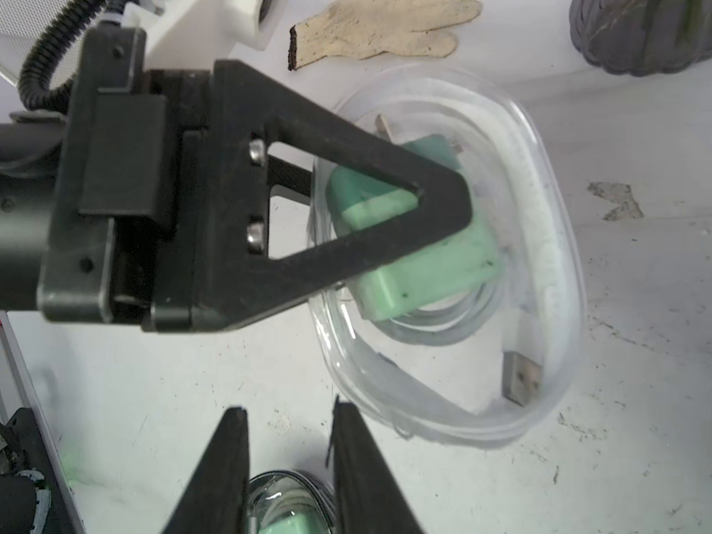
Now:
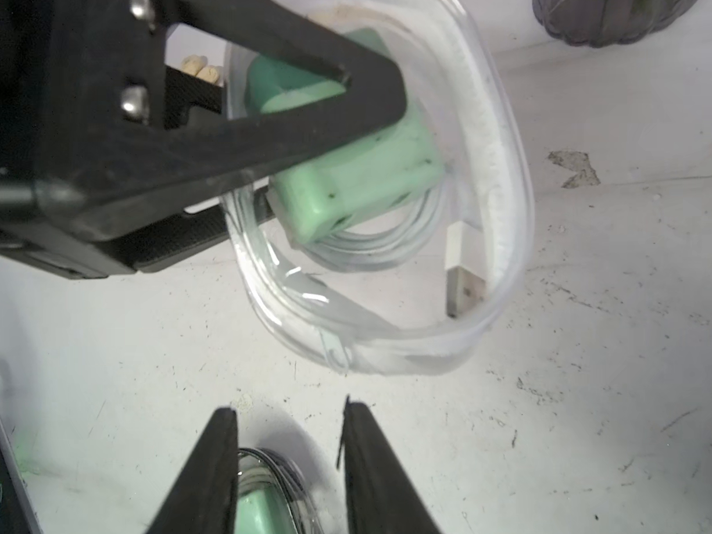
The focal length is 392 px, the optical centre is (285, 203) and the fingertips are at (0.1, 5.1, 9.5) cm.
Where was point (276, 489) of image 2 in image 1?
[316, 513]
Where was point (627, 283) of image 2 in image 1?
[673, 321]
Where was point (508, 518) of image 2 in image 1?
out of view
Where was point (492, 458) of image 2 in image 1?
[533, 493]
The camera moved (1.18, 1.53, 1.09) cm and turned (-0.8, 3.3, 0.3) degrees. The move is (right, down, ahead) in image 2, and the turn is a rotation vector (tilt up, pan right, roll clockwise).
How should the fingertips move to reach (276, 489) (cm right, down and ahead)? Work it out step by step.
In image 1: (316, 513)
Lens distortion: small
Corrected for the turn = (316, 513) rotated by (0.8, -3.3, -0.3) degrees = (295, 503)
Shift in x = 295 − 276 = 19 px
Pixels from centre = 295 − 285 = 10 px
Depth = (focal length × move right − pixels from centre × move ahead) ÷ shift = (392 × 1.18 − 10 × 1.09) ÷ 19 = (462.56 − 10.9) ÷ 19 = 451.66 ÷ 19 = 23.8 cm
Right of the camera ≈ -0.5 cm
Down from the camera ≈ 16.3 cm
From the fingertips = (right, down, depth) − fingertips = (-0.5, 16.3, 23.8) − (0.1, 5.1, 9.5) = (-0.6, 11.2, 14.3) cm
If I closed now, would that point be between the fingertips? no
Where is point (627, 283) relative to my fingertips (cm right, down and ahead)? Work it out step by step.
In image 1: (673, 321)
Lens distortion: small, but non-square pixels can throw off triangulation
Estimated depth ≈ 22.6 cm
Right of the camera ≈ 19.8 cm
Down from the camera ≈ 4.4 cm
From the fingertips = (right, down, depth) − fingertips = (19.8, 4.4, 22.6) − (0.1, 5.1, 9.5) = (19.7, -0.7, 13.1) cm
If I closed now, would that point be between the fingertips? no
